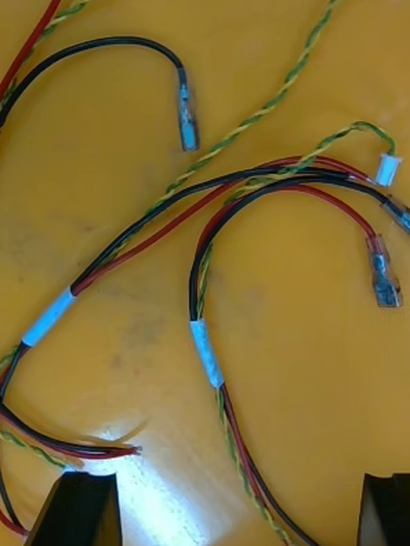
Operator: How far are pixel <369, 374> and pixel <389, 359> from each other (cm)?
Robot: 0.8 cm
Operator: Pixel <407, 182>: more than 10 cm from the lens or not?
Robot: yes
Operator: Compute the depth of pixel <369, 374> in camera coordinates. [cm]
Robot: 17.1 cm
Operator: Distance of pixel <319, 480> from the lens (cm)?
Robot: 18.8 cm
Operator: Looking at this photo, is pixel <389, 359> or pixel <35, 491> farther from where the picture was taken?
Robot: pixel <35, 491>
